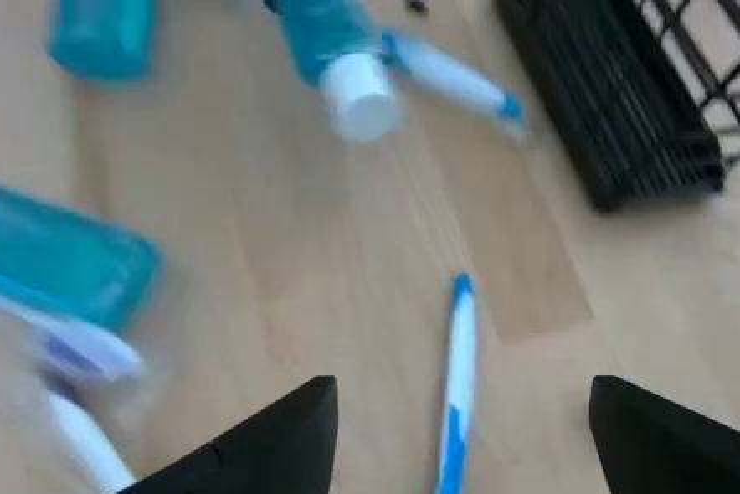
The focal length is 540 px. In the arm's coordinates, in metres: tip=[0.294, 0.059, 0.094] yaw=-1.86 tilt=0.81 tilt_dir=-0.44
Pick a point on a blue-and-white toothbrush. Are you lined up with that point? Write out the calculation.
Blue-and-white toothbrush: pixel (449, 437)
Going straight down, the gripper lands at: (398, 468)
Offset right in the image: about 0.018 m
Offset up in the image: about 0.010 m
Image right, in the arm's axes = (cos(yaw), sin(yaw)) = (cos(-1.86), sin(-1.86)) = (-0.285, -0.958)
Image up, in the arm's axes = (-sin(yaw), cos(yaw)) = (0.958, -0.285)
Move = offset right * image right + offset up * image up = 0.018 * (-0.285, -0.958) + 0.010 * (0.958, -0.285) = (0.004, -0.020) m
Target = tip + move = (0.294, 0.059) + (0.004, -0.020) = (0.298, 0.039) m
Length of the move = sqrt(0.004^2 + (-0.020)^2) = 0.02040 m
Lined up (within 0.02 m)? 0.02040 >= 0.02, so no
